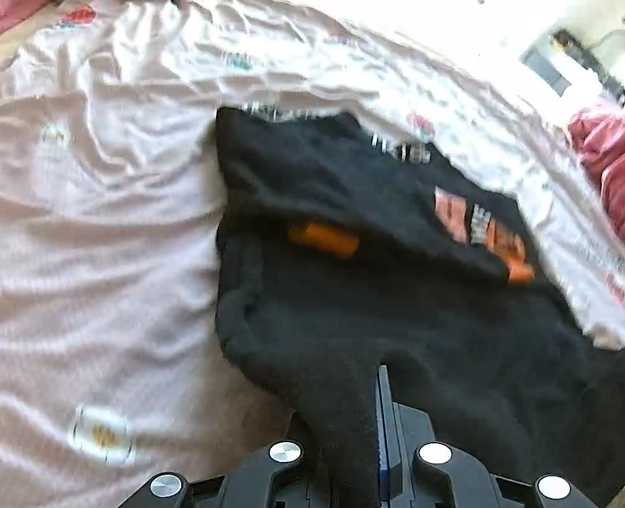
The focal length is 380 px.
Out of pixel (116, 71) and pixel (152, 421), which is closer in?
pixel (152, 421)
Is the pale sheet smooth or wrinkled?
Wrinkled
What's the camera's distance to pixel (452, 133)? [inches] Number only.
23.3
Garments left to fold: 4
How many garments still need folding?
4 garments
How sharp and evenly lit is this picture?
It is somewhat blurry, with the top right washed out by bright light.
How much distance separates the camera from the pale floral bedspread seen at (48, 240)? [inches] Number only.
8.2
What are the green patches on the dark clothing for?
The patches on the dark clothing are orange, not green, and what they're for isn't clear.
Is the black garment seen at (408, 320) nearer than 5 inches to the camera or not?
no
